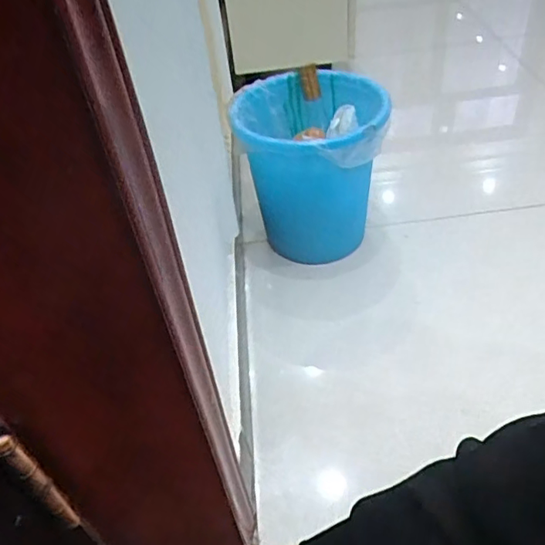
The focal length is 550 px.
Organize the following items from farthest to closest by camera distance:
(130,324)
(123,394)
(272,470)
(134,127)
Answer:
(272,470) → (123,394) → (130,324) → (134,127)

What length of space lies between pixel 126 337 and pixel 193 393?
0.253 ft

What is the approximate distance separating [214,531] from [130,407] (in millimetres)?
240

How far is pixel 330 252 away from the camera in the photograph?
980mm

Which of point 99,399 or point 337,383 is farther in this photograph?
point 337,383

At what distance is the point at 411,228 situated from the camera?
1.031 m

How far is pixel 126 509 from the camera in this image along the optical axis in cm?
53.7

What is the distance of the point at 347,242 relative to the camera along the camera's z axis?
96.9 cm

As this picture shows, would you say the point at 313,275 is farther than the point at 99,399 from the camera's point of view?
Yes

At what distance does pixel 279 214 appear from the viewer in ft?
3.034

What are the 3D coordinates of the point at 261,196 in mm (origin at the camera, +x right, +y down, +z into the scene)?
(-19, -127, 921)

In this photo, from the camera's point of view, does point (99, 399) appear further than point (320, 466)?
No

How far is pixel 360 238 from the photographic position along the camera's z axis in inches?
38.74

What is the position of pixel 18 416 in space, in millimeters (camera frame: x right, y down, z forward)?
(-195, 111, 425)

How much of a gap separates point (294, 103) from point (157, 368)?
2.178ft

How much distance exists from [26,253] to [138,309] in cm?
7.5

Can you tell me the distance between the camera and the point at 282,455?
29.48 inches

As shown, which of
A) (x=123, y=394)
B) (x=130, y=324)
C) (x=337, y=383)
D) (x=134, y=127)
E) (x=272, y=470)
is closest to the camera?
(x=134, y=127)

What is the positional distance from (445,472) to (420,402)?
1.731 feet

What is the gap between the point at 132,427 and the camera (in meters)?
0.439

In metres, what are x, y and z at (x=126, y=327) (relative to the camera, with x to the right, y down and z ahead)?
(-0.097, 0.037, 0.368)

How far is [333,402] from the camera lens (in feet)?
2.612
